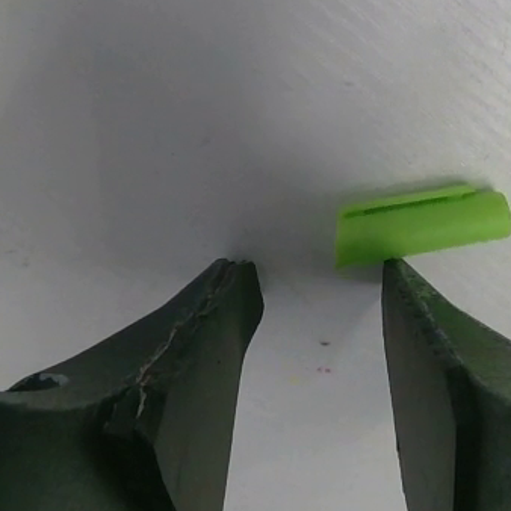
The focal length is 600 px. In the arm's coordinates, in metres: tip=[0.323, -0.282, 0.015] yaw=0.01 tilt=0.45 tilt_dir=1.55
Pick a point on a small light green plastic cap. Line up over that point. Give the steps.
Small light green plastic cap: at (404, 226)
Where the gripper would land: (312, 267)
Gap right in the image ≈ 0.021 m
Gap up in the image ≈ 0.015 m
Image right, in the arm's axes = (cos(yaw), sin(yaw)) = (cos(0.01), sin(0.01)) = (1.000, 0.010)
Image up, in the arm's axes = (-sin(yaw), cos(yaw)) = (-0.010, 1.000)
Move = gap right · image right + gap up · image up = 0.021 · (1.000, 0.010) + 0.015 · (-0.010, 1.000) = (0.021, 0.015) m
Goal = tip + move = (0.323, -0.282) + (0.021, 0.015) = (0.344, -0.267) m
Length of the move = √(0.021² + 0.015²) = 0.026 m
Lined up already (within 0.02 m)? 0.026 ≥ 0.02, so no
